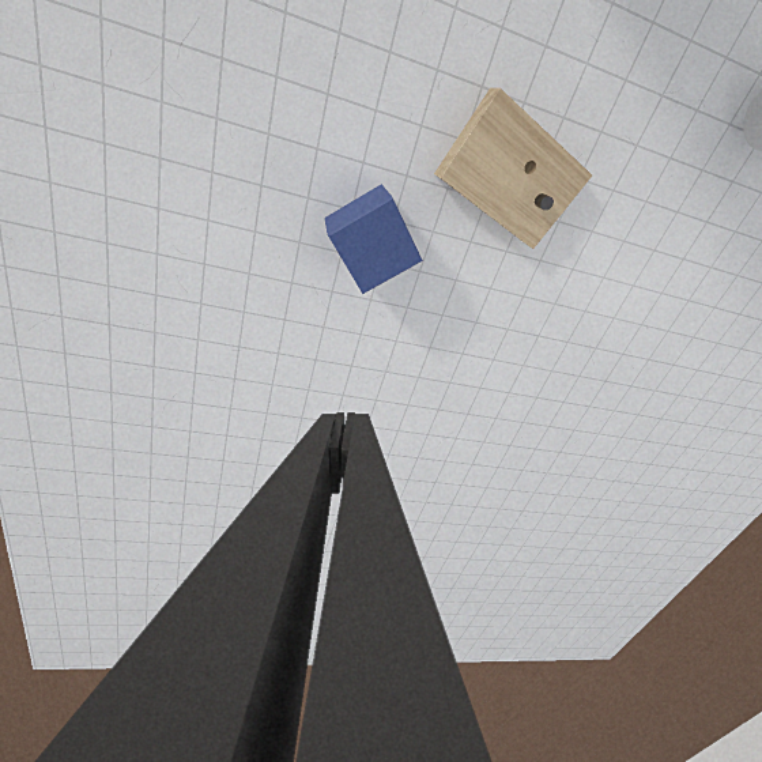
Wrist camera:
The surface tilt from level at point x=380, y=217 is 1°.
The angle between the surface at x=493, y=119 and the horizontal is 0°.
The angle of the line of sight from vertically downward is 34°.
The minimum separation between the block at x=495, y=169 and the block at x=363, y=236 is 4 cm.
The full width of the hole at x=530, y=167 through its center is 1 cm.
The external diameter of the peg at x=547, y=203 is 1 cm.
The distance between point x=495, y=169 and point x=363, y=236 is 12 cm.
